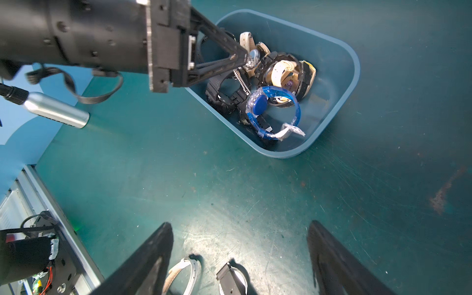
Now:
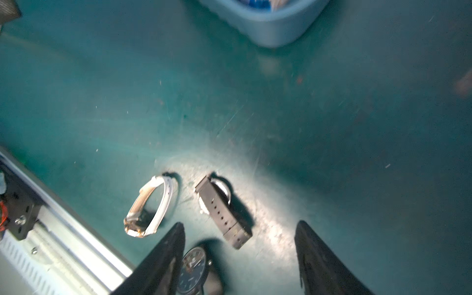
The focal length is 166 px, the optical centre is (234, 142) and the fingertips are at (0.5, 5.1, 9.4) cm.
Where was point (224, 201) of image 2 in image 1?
[242, 292]
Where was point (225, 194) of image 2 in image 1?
[242, 284]
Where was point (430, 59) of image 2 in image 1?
[405, 178]
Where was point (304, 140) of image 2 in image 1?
[310, 237]
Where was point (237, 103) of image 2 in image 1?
[254, 198]
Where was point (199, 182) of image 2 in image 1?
[220, 269]
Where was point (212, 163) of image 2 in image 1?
[232, 250]
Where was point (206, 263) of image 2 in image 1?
out of view
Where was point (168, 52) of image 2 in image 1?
[202, 151]
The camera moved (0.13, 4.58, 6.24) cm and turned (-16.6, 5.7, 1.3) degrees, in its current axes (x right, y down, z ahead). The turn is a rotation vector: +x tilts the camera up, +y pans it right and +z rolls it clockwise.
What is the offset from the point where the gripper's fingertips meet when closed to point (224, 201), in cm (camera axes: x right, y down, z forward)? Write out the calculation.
Match in image 1: (242, 292)
Lens distortion: small, but non-square pixels can throw off triangulation
Depth by eye ~ 17.9 cm
Right of the camera ~ -1.1 cm
Down from the camera ~ 6.0 cm
From the fingertips = (right, down, depth) - fingertips = (-1.1, 6.0, 17.9) - (0.5, 5.1, 9.4) = (-1.6, 0.9, 8.5) cm
Between the fingers? no
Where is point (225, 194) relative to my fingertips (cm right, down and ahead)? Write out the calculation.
Match in image 1: (242, 284)
Lens distortion: small, but non-square pixels can throw off triangulation
Depth by eye ~ 18.5 cm
Right of the camera ~ -1.1 cm
Down from the camera ~ 5.4 cm
From the fingertips = (right, down, depth) - fingertips = (-1.1, 5.4, 18.5) - (0.5, 5.1, 9.4) = (-1.6, 0.3, 9.1) cm
Between the fingers? no
